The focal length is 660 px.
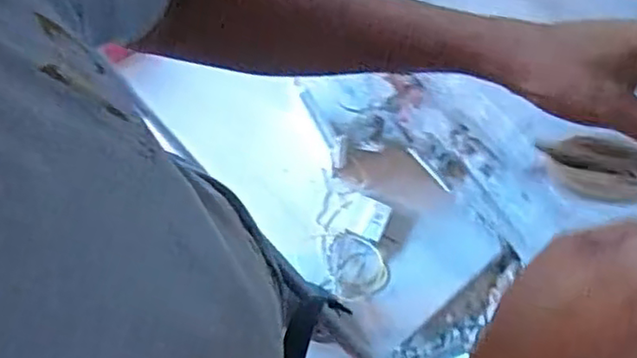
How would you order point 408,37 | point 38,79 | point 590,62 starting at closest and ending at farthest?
1. point 38,79
2. point 590,62
3. point 408,37

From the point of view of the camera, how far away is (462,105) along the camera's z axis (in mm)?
1127

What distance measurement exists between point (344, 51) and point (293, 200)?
1016mm

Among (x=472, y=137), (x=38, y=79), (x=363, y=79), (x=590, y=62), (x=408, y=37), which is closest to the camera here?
(x=38, y=79)

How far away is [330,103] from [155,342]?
1.122 m

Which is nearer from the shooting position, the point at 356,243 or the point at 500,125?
the point at 500,125

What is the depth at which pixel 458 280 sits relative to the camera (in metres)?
1.472

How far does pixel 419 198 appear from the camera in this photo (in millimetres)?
1454

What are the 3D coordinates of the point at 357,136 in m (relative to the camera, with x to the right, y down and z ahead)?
(0.084, -0.093, 1.431)

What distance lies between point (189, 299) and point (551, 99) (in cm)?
25.7

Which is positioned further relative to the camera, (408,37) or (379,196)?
(379,196)

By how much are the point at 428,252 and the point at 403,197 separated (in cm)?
13.4

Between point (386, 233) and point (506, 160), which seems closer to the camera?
point (506, 160)

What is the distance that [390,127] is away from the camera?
1.482 metres

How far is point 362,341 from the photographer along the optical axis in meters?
1.407

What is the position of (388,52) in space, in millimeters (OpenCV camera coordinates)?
(49, -90, 468)

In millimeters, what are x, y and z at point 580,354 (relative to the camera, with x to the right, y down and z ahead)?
(116, 78, 292)

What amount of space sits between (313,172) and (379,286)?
0.291m

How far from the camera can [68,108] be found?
11.02 inches

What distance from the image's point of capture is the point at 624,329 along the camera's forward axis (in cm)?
28.5

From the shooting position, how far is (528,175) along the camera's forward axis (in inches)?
45.04

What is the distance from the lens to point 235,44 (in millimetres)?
489

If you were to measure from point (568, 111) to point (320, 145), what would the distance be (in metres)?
1.041
